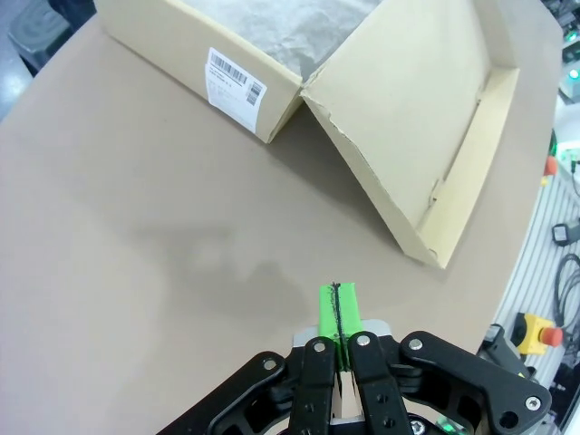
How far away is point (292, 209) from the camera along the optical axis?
0.992 ft

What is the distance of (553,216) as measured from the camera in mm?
594

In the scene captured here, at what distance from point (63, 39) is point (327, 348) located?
1.062 meters

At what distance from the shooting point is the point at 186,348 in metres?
0.269

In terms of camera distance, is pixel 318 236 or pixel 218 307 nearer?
pixel 218 307

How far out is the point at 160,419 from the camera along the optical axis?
257 mm

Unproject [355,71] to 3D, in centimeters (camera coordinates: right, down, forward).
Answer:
(4.2, -10.3, 20.3)

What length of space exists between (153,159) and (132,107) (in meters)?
0.057

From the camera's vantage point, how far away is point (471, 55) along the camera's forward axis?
335 millimetres

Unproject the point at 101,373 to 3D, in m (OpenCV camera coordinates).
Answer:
(-0.176, 0.139, 0.246)

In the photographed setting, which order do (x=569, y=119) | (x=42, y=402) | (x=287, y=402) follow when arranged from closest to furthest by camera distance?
(x=287, y=402)
(x=42, y=402)
(x=569, y=119)

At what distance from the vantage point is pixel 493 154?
0.325 metres

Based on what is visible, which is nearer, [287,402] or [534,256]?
[287,402]

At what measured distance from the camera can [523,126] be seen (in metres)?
0.405

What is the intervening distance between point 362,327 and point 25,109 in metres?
0.356

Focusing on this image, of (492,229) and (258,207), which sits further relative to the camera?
(492,229)

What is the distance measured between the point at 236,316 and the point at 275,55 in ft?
0.722

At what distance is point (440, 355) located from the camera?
9.2cm

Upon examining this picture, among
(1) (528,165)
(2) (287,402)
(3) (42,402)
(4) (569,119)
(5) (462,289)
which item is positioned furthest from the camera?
(4) (569,119)

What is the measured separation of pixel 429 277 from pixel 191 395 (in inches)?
10.71

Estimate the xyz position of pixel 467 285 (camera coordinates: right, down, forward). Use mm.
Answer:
(209, 74, 352)

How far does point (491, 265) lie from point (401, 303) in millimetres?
148

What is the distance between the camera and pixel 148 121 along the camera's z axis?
0.273m
